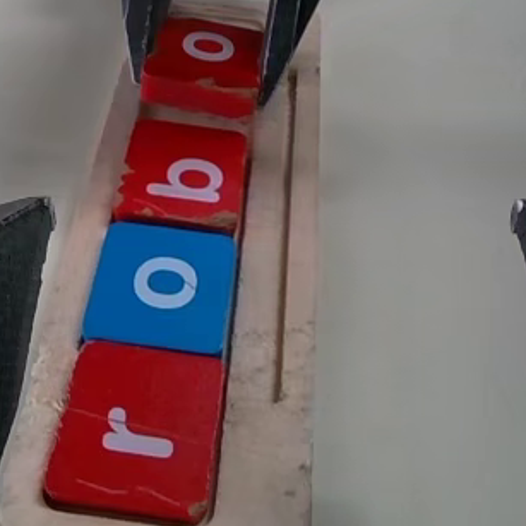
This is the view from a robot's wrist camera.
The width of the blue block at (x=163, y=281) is 3.1 centimetres.
